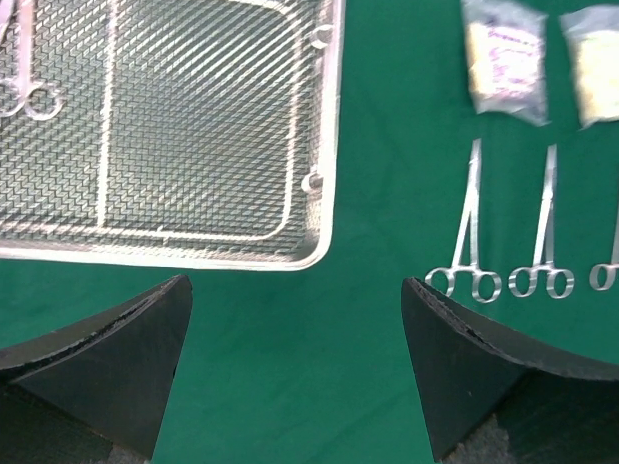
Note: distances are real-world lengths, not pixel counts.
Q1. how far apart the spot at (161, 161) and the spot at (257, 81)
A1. Roughly 10.8cm.

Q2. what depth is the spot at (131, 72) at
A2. 32.8cm from the camera.

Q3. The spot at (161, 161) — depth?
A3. I'd say 33.3cm.

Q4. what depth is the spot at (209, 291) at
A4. It's roughly 34.3cm from the lens.

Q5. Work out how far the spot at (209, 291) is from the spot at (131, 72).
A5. I'd say 19.5cm.

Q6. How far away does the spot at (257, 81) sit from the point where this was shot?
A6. About 34.6cm from the camera.

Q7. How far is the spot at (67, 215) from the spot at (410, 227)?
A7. My estimate is 30.0cm.

